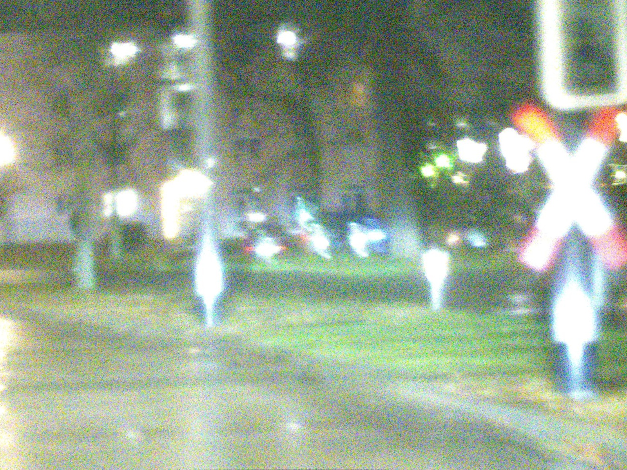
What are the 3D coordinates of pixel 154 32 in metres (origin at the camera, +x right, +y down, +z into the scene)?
(-2.72, -3.46, 23.04)

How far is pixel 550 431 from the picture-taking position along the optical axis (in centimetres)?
974

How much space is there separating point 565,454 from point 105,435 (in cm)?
325

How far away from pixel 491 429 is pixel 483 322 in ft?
28.5

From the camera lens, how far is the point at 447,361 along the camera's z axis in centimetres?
1321

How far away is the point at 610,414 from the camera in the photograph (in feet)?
31.9

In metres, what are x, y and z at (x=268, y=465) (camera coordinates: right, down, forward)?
(-0.28, 1.40, 8.23)

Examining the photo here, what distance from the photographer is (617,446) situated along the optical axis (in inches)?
323

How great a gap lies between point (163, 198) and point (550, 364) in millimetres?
61332

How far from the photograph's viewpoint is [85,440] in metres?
9.22

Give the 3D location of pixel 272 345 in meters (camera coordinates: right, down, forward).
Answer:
(-0.48, 1.28, 15.72)

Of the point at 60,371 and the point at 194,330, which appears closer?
the point at 60,371

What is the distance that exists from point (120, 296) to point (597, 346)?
11255 millimetres

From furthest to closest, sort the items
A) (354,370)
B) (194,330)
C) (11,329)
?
(11,329)
(194,330)
(354,370)

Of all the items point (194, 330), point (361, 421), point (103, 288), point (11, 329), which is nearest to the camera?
point (361, 421)

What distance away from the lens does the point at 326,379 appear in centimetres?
1251

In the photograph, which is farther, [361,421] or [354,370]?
[354,370]

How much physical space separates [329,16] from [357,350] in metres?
12.9

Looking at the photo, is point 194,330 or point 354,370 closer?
point 354,370

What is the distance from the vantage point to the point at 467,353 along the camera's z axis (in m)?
14.4

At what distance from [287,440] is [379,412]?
1462 millimetres

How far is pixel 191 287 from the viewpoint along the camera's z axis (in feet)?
85.6

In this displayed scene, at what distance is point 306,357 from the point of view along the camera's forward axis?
1408 centimetres
